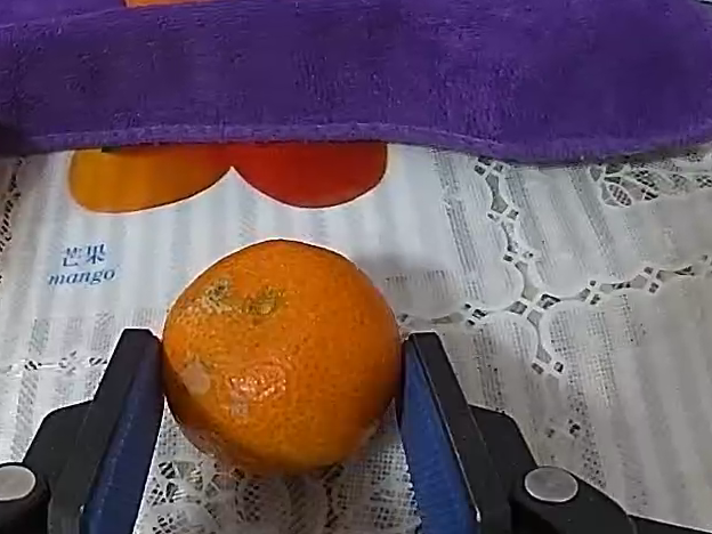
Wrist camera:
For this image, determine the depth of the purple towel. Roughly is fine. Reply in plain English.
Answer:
Around 5 inches.
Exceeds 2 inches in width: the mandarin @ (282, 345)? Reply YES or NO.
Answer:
NO
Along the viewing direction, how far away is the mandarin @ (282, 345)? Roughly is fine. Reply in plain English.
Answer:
It's 4 inches away.
